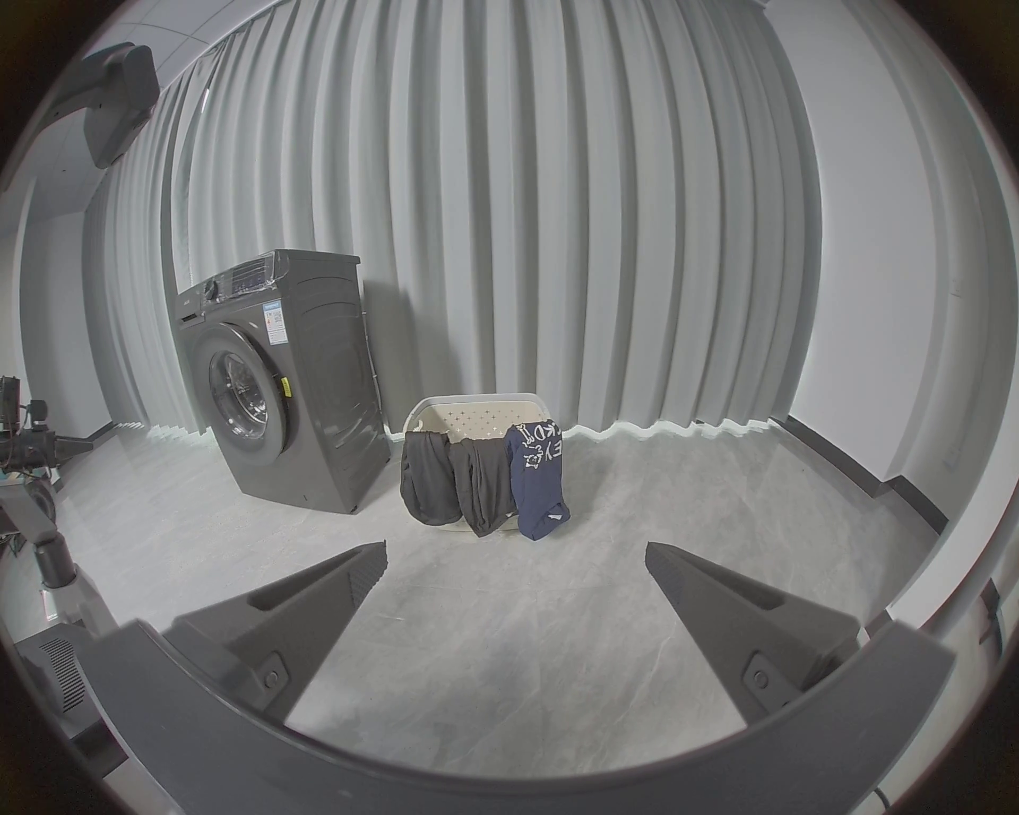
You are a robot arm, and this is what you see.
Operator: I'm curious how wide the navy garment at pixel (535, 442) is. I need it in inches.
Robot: ~4.9 in
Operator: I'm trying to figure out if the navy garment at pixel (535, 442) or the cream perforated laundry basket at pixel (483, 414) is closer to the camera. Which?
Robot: the navy garment
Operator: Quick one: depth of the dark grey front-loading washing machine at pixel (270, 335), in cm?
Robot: ~57.1 cm
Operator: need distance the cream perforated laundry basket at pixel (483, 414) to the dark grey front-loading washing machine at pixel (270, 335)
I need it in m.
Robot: ~0.663 m
